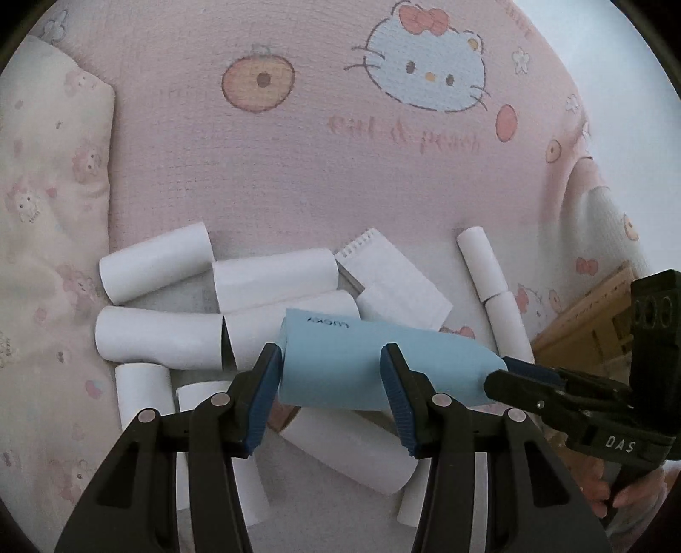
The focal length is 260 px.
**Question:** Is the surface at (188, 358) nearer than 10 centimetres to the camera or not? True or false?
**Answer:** false

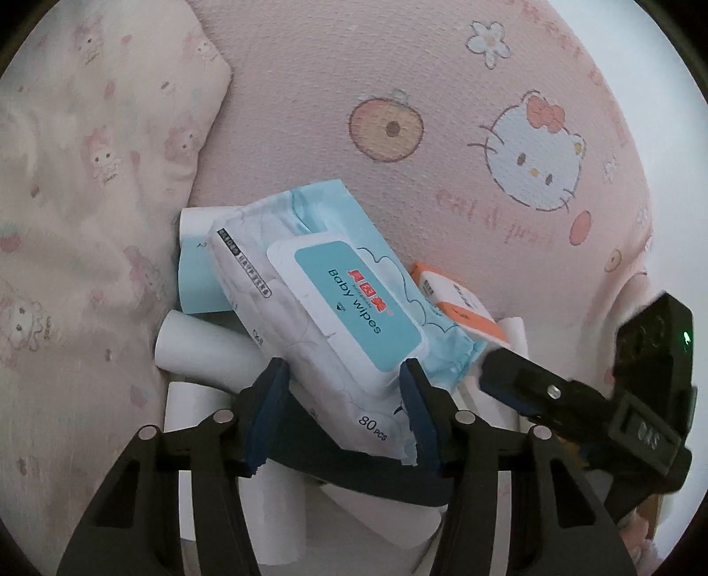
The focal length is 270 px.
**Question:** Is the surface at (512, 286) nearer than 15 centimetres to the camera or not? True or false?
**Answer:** false

